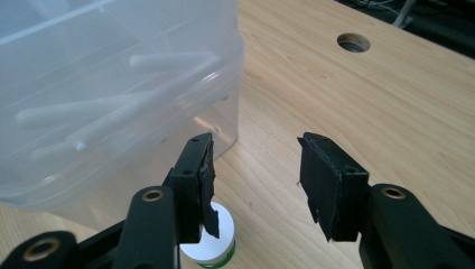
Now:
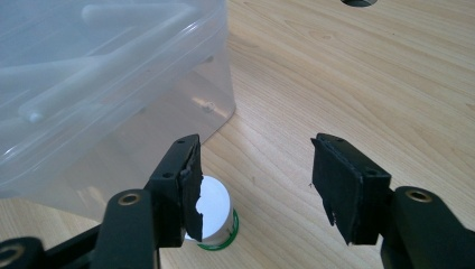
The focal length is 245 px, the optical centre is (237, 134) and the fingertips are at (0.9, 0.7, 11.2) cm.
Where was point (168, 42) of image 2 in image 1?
[196, 84]
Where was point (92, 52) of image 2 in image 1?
[128, 90]
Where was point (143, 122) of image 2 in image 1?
[162, 152]
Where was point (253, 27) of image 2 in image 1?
[259, 59]
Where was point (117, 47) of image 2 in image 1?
[152, 87]
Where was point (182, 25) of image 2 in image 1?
[209, 71]
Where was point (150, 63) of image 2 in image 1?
[179, 101]
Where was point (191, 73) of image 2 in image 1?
[208, 108]
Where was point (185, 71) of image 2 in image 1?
[205, 107]
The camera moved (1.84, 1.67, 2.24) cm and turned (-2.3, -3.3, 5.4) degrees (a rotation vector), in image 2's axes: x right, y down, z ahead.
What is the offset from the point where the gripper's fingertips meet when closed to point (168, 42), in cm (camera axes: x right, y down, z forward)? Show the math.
Same point in image 1: (196, 84)
Lens distortion: small
Without the rotation = (196, 84) rotated by (2.3, 3.3, -5.4) degrees = (205, 78)
Disparity in x = 205 - 168 = 37 px
Pixels from centre = 205 - 237 = -32 px
Depth = (focal length * move right - pixels from centre * move ahead) / disparity = (245 * 1.84 - (-32) * 2.24) / 37 = (450.8 - (-71.68)) / 37 = 522.48 / 37 = 14.1 cm
Right of the camera = (x - centre x) * depth / focal length = (168 - 237) * 14.1 / 245 = -4.0 cm
Down from the camera = (y - centre y) * depth / focal length = (42 - 134) * 14.1 / 245 = -5.3 cm
Offset = (right, down, depth) - fingertips = (-4.0, -5.3, 14.1) - (0.9, 0.7, 11.2) = (-4.9, -6.0, 2.9) cm
Between the fingers? no
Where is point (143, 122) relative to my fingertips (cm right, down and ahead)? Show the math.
Same point in image 1: (162, 152)
Lens distortion: small
Without the rotation = (162, 152) rotated by (2.3, 3.3, -5.4) degrees = (179, 148)
Disparity in x = 179 - 143 = 36 px
Pixels from centre = 179 - 237 = -58 px
Depth = (focal length * move right - pixels from centre * move ahead) / disparity = (245 * 1.84 - (-58) * 2.24) / 36 = (450.8 - (-129.92)) / 36 = 580.72 / 36 = 16.1 cm
Right of the camera = (x - centre x) * depth / focal length = (143 - 237) * 16.1 / 245 = -6.2 cm
Down from the camera = (y - centre y) * depth / focal length = (122 - 134) * 16.1 / 245 = -0.8 cm
Offset = (right, down, depth) - fingertips = (-6.2, -0.8, 16.1) - (0.9, 0.7, 11.2) = (-7.1, -1.5, 4.9) cm
Between the fingers? no
